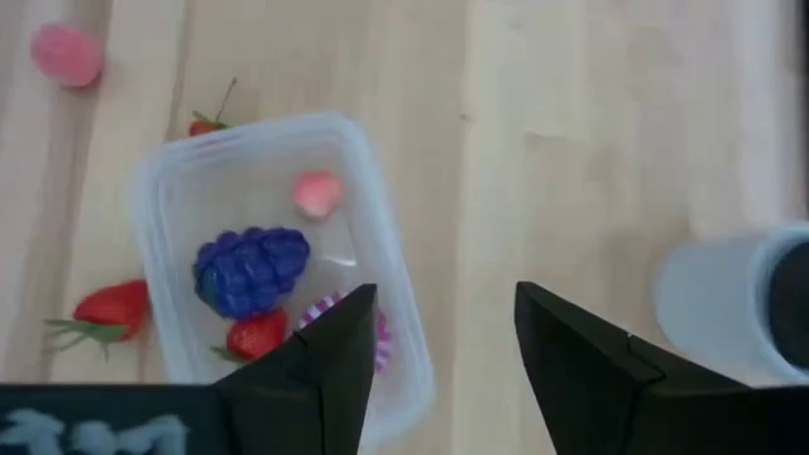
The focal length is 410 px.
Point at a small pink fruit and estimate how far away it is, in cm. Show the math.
Pixel: (319, 191)
Endpoints: (300, 210), (334, 176)
Size in the image = √((334 - 300)² + (210 - 176)²) = 48 px
Real size ≈ 2.8 cm
Distance = focal length · real size / size in the image = 410 · 2.8 / 48 = 23.9 cm
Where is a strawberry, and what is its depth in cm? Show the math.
Pixel: (110, 311)
Endpoints: (90, 294), (116, 342)
Size in the image = √((116 - 90)² + (342 - 294)²) = 55 px
Real size ≈ 2.9 cm
Distance = focal length · real size / size in the image = 410 · 2.9 / 55 = 21.6 cm
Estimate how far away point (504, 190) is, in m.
0.290
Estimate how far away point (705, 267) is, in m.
0.266
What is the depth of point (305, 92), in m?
0.272
